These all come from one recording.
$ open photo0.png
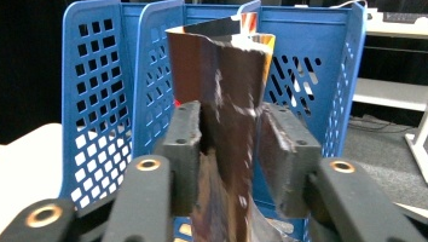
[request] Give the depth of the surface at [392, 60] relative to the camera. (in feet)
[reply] roughly 5.2 ft
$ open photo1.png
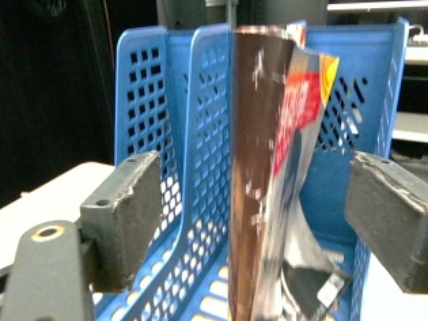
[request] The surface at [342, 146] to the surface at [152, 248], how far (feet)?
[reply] roughly 0.9 ft
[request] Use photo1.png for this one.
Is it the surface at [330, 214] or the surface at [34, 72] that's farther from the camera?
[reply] the surface at [34, 72]
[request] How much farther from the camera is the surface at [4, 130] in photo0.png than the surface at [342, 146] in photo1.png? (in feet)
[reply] 2.9 ft
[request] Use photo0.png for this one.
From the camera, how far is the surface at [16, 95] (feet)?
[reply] roughly 4.0 ft
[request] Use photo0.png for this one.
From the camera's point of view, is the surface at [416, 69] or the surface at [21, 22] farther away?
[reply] the surface at [416, 69]
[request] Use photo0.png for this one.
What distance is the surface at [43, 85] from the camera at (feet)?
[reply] roughly 4.3 ft
